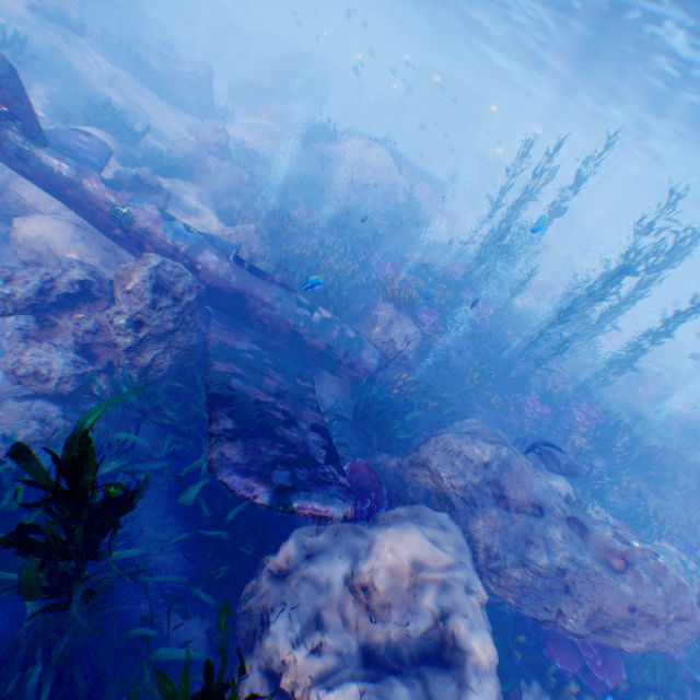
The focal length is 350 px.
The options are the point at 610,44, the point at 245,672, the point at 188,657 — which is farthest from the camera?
the point at 610,44

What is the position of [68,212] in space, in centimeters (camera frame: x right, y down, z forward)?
(-685, -334, 852)

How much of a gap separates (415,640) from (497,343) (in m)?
12.4

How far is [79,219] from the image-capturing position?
831 centimetres

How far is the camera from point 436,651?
14.7ft

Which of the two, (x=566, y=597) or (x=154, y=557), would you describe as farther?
(x=566, y=597)

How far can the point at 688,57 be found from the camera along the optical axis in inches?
564

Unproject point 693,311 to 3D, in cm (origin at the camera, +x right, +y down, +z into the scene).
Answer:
(1180, -133, 1201)

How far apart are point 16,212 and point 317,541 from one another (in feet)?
35.1

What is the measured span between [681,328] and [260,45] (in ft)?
270

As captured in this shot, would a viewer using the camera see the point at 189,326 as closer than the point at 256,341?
Yes

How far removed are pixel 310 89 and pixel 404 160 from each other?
12283 mm

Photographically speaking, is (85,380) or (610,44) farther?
(610,44)

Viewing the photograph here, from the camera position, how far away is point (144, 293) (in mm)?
6113

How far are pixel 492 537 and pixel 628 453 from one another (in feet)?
32.2

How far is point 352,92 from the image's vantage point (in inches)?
1667

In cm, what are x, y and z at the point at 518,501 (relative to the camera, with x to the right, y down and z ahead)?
(344, 308, 712)

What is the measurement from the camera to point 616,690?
701cm

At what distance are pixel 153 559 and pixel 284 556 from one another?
1.82 meters

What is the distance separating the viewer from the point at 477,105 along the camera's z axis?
134ft

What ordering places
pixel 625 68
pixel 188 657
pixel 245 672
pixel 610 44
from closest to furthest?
pixel 245 672 < pixel 188 657 < pixel 610 44 < pixel 625 68

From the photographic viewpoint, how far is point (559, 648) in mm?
6809

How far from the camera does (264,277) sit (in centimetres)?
934
